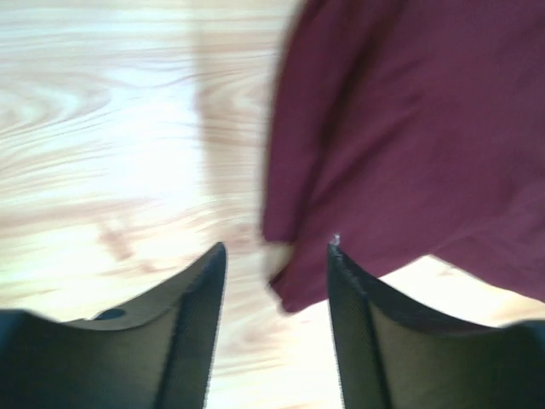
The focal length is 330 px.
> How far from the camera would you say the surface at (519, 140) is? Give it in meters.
0.250
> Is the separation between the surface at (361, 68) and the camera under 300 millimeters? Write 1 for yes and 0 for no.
1
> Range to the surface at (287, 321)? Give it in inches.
11.9
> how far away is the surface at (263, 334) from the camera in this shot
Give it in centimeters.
30.5
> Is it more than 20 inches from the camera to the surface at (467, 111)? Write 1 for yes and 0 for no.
0
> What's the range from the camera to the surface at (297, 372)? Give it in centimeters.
33.8
